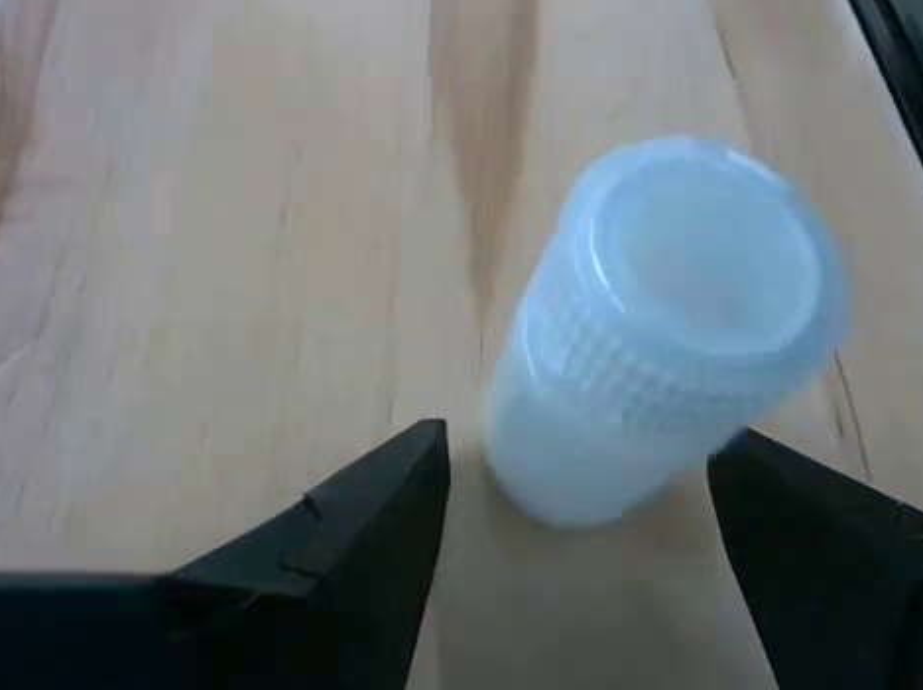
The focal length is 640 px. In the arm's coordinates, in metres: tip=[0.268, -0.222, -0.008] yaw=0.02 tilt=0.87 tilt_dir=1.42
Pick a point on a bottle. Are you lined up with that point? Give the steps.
Bottle: pixel (656, 327)
Where the gripper would land if lowered vertically: (590, 452)
Offset right in the picture ≈ -0.008 m (as if seen from straight overhead; perspective puts the point's pixel right of the landing spot)
Offset up in the picture ≈ -0.006 m (as if seen from straight overhead; perspective puts the point's pixel above the landing spot)
Picture right, in the arm's axes = (cos(yaw), sin(yaw)) = (cos(0.02), sin(0.02)) = (1.000, 0.020)
Picture up, in the arm's axes = (-sin(yaw), cos(yaw)) = (-0.020, 1.000)
Move = offset right · picture right + offset up · picture up = -0.008 · (1.000, 0.020) + (-0.006) · (-0.020, 1.000) = (-0.008, -0.006) m
Goal = tip + move = (0.268, -0.222) + (-0.008, -0.006) = (0.260, -0.228) m
Distance to move = √((-0.008)² + (-0.006)²) = 0.010 m
Lined up (within 0.02 m)? 0.010 < 0.02, so yes
